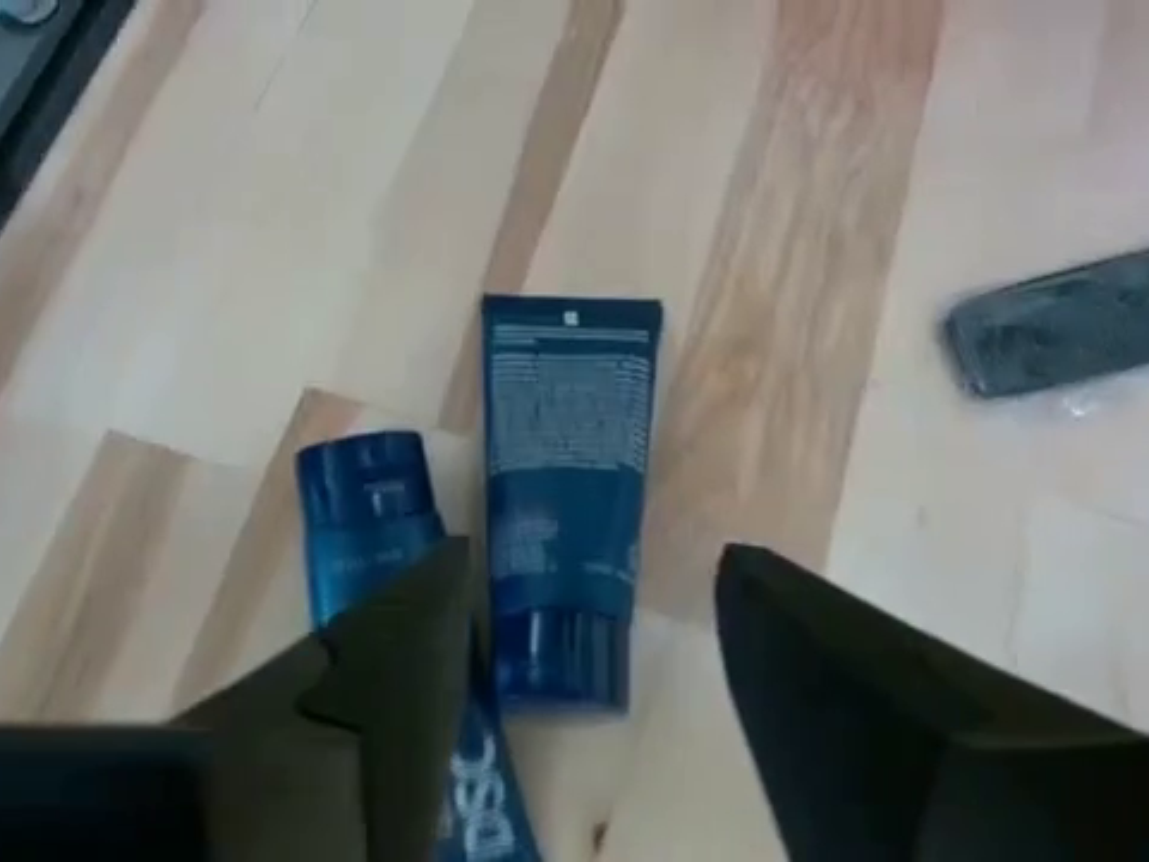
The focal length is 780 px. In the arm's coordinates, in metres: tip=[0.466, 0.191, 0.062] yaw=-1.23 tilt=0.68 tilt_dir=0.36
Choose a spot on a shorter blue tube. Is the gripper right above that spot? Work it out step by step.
Shorter blue tube: at (384, 516)
Spot straight below the gripper: (578, 603)
Offset right in the image ≈ -0.040 m
Offset up in the image ≈ 0.018 m
Image right, in the arm's axes = (cos(yaw), sin(yaw)) = (cos(-1.23), sin(-1.23)) = (0.334, -0.942)
Image up, in the arm's axes = (-sin(yaw), cos(yaw)) = (0.942, 0.334)
Move = offset right * image right + offset up * image up = -0.040 * (0.334, -0.942) + 0.018 * (0.942, 0.334) = (0.004, 0.044) m
New position = tip + move = (0.466, 0.191) + (0.004, 0.044) = (0.470, 0.235) m
Length of the move = sqrt(0.004^2 + 0.044^2) = 0.044 m
Lined up (within 0.02 m)? 0.044 >= 0.02, so no
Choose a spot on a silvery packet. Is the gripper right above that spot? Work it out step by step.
Silvery packet: at (1126, 317)
Spot straight below the gripper: (578, 603)
Offset right in the image ≈ 0.142 m
Offset up in the image ≈ 0.073 m
Image right, in the arm's axes = (cos(yaw), sin(yaw)) = (cos(-1.23), sin(-1.23)) = (0.334, -0.942)
Image up, in the arm's axes = (-sin(yaw), cos(yaw)) = (0.942, 0.334)
Move = offset right * image right + offset up * image up = 0.142 * (0.334, -0.942) + 0.073 * (0.942, 0.334) = (0.116, -0.109) m
New position = tip + move = (0.466, 0.191) + (0.116, -0.109) = (0.582, 0.082) m
Length of the move = sqrt(0.116^2 + (-0.109)^2) = 0.159 m
Lined up (within 0.02 m)? 0.159 >= 0.02, so no
